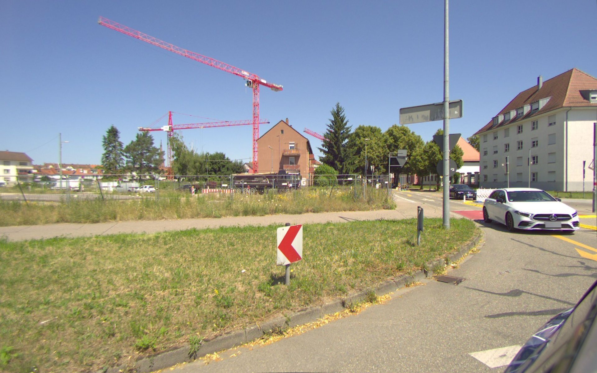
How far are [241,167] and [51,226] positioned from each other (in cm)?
6886

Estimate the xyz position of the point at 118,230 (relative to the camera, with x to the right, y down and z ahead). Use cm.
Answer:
(-606, 156, 1063)

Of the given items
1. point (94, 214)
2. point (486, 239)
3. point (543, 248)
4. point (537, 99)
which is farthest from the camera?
point (537, 99)

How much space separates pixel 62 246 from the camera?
732cm

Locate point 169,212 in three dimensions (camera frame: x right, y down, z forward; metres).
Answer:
(-5.52, 1.26, 13.61)

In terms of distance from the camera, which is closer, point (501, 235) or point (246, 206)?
point (501, 235)

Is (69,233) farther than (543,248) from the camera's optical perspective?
Yes

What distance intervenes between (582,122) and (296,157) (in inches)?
1748

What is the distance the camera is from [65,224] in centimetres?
1186

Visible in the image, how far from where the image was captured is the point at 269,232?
909cm

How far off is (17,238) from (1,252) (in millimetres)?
2840

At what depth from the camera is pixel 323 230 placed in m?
9.03

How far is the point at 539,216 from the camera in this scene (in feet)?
31.0

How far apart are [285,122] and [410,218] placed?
48.5 m

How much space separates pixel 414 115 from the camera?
33.9 ft

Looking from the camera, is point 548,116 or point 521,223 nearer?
point 521,223

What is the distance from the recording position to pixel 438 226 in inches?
389

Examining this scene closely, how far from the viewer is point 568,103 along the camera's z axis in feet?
140

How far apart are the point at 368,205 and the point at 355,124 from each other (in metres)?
53.2

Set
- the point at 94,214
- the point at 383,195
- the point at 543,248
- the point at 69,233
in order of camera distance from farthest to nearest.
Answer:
the point at 383,195 > the point at 94,214 > the point at 69,233 > the point at 543,248

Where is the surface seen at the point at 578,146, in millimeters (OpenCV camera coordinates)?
(38904, -4775, 42323)

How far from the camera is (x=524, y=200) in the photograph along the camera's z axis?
10.4m

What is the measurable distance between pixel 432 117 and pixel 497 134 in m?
63.2
